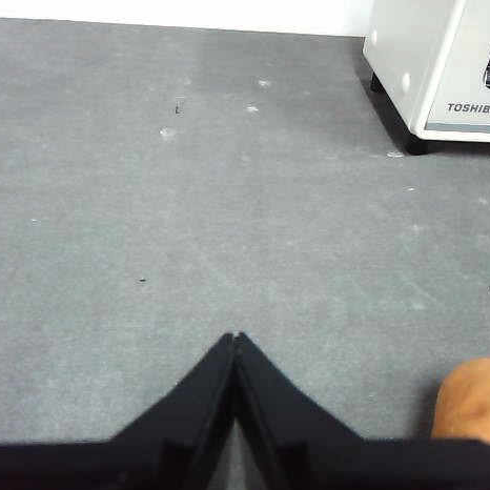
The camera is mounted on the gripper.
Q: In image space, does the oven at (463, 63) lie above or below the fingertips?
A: above
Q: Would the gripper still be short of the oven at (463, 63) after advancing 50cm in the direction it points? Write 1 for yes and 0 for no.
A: 0
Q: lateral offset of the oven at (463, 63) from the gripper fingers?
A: right by 17.2cm
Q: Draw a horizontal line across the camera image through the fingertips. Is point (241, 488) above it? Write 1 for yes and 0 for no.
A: 0
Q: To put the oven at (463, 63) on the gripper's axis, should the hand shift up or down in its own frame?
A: up
